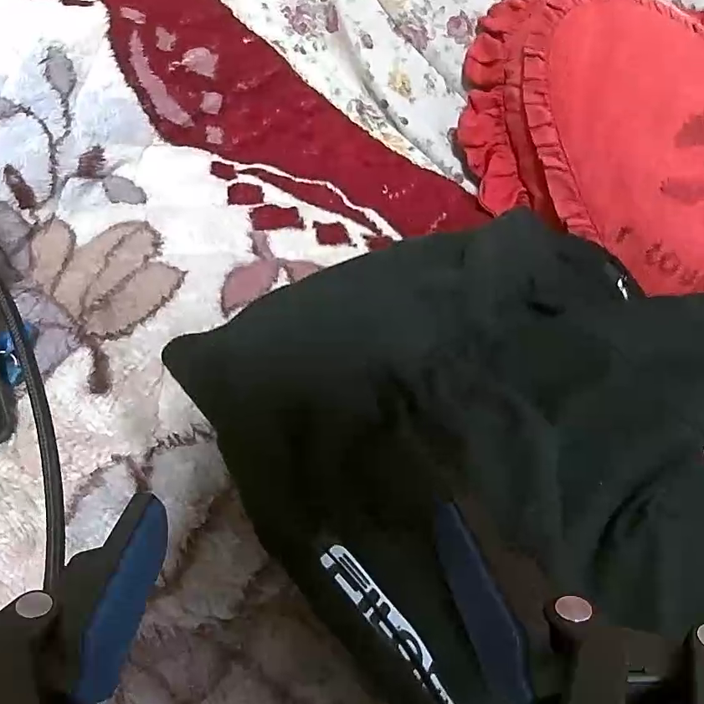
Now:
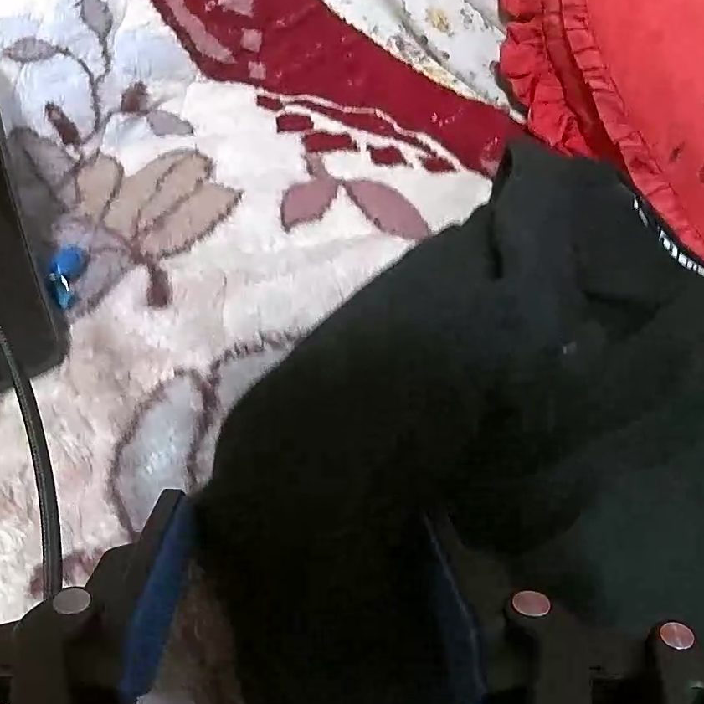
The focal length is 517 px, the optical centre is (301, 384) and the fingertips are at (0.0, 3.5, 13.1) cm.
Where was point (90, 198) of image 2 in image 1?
[43, 267]
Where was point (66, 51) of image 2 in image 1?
[28, 111]
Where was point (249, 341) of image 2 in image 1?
[181, 432]
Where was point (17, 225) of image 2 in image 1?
out of view
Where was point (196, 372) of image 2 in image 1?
[131, 459]
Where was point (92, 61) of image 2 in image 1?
[53, 122]
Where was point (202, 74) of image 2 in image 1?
[161, 137]
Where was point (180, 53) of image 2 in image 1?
[139, 116]
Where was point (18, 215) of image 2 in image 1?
out of view
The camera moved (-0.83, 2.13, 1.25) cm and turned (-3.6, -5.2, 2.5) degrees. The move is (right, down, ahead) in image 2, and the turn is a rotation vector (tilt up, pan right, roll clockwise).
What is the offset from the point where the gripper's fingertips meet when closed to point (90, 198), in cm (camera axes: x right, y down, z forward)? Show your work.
Same point in image 1: (43, 267)
Lens distortion: too large to triangulate
Depth by eye ≈ 21.8 cm
Right of the camera ≈ -9.9 cm
Down from the camera ≈ -8.7 cm
Offset = (right, down, depth) - fingertips = (-9.9, -8.7, 21.8) - (0.0, 3.5, 13.1) = (-9.9, -12.2, 8.7) cm
Between the fingers? no
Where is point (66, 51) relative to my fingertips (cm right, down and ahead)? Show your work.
Same point in image 1: (28, 111)
Lens distortion: too large to triangulate
Depth by eye ≈ 20.6 cm
Right of the camera ≈ -12.1 cm
Down from the camera ≈ -17.2 cm
Offset = (right, down, depth) - fingertips = (-12.1, -17.2, 20.6) - (0.0, 3.5, 13.1) = (-12.1, -20.7, 7.5) cm
Between the fingers? no
